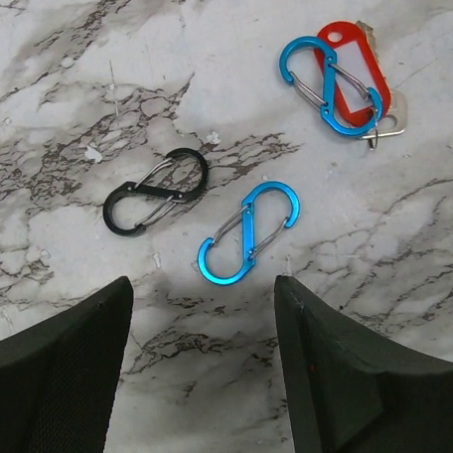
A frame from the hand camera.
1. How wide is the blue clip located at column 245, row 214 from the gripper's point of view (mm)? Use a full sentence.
Measured across, the blue clip located at column 245, row 214 comes to 19 mm.
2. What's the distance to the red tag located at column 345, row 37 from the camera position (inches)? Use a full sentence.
Looking through the camera, the red tag located at column 345, row 37 is about 6.6 in away.
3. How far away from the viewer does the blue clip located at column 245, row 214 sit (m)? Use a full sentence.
The blue clip located at column 245, row 214 is at a depth of 0.164 m.
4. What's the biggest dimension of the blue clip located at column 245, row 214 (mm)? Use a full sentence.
From one end to the other, the blue clip located at column 245, row 214 is roughly 52 mm.
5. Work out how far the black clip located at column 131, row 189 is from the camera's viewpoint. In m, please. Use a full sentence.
In camera coordinates, the black clip located at column 131, row 189 has a depth of 0.169 m.
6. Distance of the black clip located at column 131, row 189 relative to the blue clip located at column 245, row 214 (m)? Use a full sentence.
A straight line from the blue clip located at column 245, row 214 to the black clip located at column 131, row 189 would be 0.051 m long.
